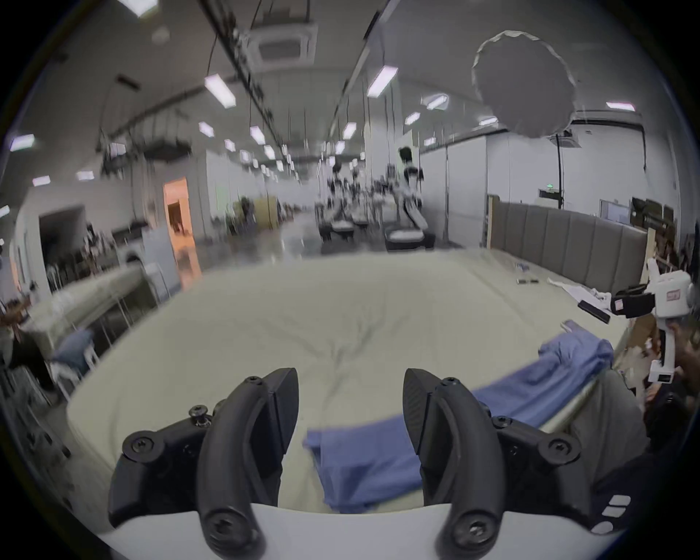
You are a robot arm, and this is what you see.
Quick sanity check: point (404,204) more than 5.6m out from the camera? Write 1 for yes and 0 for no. 0
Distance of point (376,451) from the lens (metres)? 0.22m
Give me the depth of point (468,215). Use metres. 2.85m
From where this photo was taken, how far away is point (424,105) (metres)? 5.88m
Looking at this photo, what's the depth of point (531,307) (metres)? 0.52m
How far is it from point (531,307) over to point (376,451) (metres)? 0.66m
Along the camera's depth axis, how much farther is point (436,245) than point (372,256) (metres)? 2.32m
